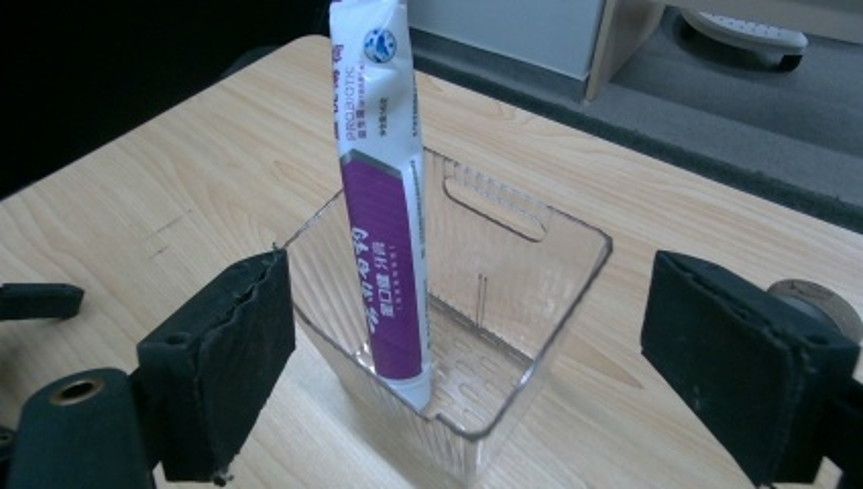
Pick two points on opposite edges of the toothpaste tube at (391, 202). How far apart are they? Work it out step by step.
Real size ≈ 3.2 cm
Edge pixels: (349, 207), (422, 199)
Apparent size = √((422 − 349)² + (207 − 199)²) = 73 px
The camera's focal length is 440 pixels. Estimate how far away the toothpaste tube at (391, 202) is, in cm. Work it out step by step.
Depth = focal length × real size ÷ apparent size = 440 × 3.2 ÷ 73 = 19.3 cm
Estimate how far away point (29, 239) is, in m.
0.345
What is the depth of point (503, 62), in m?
1.480
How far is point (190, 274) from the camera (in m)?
0.313
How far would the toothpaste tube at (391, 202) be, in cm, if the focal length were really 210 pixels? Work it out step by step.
Depth = focal length × real size ÷ apparent size = 210 × 3.2 ÷ 73 = 9.2 cm
